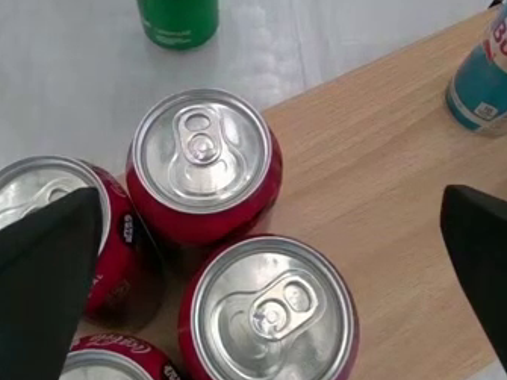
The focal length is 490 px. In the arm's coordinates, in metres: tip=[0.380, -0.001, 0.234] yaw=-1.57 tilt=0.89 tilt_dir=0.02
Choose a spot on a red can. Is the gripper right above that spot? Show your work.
Red can: at (267, 318)
Spot straight below the gripper: (262, 293)
Gap right in the picture ≈ 0.001 m
Gap up in the picture ≈ -0.008 m
Picture right, in the arm's axes = (cos(yaw), sin(yaw)) = (cos(-1.57), sin(-1.57)) = (0.001, -1.000)
Picture up, in the arm's axes = (-sin(yaw), cos(yaw)) = (1.000, 0.001)
Move = gap right · picture right + gap up · picture up = 0.001 · (0.001, -1.000) + (-0.008) · (1.000, 0.001) = (-0.008, -0.001) m
Goal = tip + move = (0.380, -0.001) + (-0.008, -0.001) = (0.372, -0.002) m
Distance to move = √((-0.008)² + (-0.001)²) = 0.008 m
Lined up (within 0.02 m)? 0.008 < 0.02, so yes
